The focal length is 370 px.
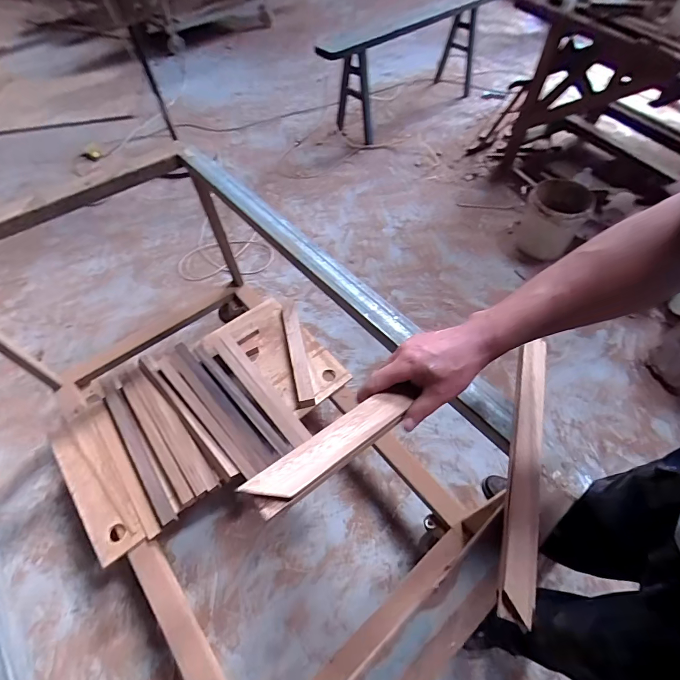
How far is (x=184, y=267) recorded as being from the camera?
1.704 m

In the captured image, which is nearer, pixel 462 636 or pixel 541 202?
pixel 462 636

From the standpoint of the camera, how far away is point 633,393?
132.1cm

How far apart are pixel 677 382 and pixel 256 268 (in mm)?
1690

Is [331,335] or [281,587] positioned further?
[331,335]

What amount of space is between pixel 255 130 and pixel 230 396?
76.19 inches

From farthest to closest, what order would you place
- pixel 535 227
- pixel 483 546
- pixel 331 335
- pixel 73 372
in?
pixel 535 227, pixel 331 335, pixel 73 372, pixel 483 546

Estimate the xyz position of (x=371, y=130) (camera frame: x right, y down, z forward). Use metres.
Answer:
(0.194, -1.286, 2.317)

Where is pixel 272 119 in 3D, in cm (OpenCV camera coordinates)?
(-43.5, -141.5, 243.9)

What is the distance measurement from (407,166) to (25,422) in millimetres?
2117

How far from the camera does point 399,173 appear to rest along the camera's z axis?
210.0cm

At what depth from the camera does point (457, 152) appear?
2.217 meters

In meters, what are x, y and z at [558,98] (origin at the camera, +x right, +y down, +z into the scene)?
(1.169, -1.292, 2.017)

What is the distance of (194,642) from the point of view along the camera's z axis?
0.838 meters

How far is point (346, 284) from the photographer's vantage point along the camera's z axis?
2.299ft

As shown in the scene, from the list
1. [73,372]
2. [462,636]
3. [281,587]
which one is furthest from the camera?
[73,372]

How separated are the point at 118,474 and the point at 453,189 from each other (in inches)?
77.81

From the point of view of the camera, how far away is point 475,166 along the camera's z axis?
213.0 centimetres

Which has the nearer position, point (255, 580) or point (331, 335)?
point (255, 580)

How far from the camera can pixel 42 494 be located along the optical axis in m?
1.179

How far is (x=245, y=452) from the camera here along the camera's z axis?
1015mm

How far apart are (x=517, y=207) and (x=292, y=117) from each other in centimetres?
152.2

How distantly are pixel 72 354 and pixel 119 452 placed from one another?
680mm
